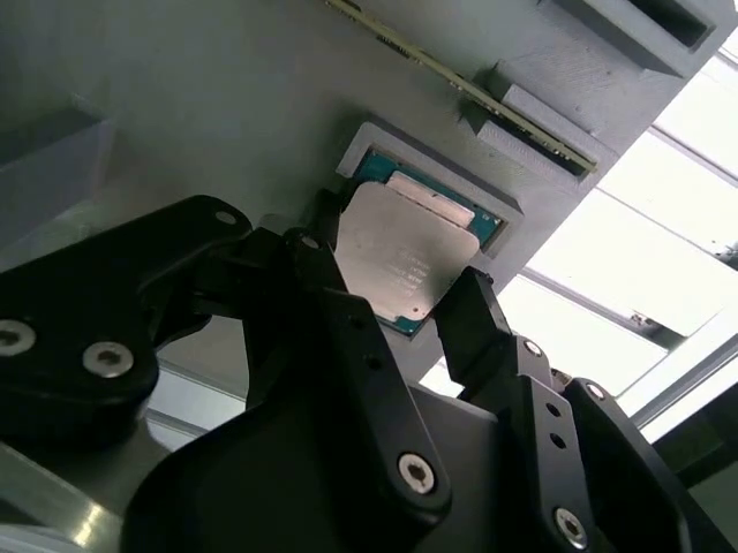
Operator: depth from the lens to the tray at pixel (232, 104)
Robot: It's roughly 13.8 centimetres from the lens.
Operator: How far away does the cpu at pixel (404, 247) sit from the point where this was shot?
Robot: About 14.3 centimetres from the camera.
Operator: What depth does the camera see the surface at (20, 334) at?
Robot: The camera is 5.9 centimetres from the surface at (20, 334).
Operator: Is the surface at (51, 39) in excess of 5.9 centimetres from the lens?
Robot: yes
